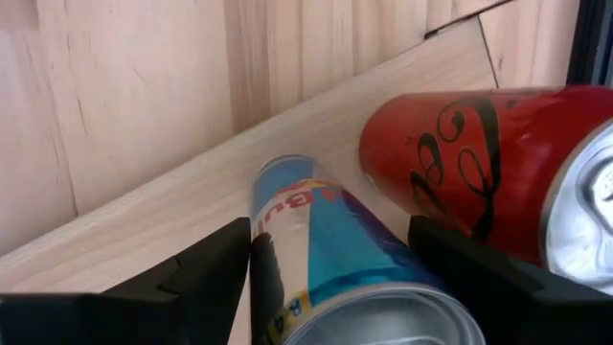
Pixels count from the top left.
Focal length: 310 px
<question>If this image had been mistakenly mirrored left-to-right, on which side of the red cola can near (469, 172) would the slim blue can near (335, 255) appear, left or right?
a: right
b: left</question>
<answer>a</answer>
<question>Which side of the image centre is crowded by the red cola can near (469, 172), left or right?
a: left
b: right</question>
<answer>b</answer>
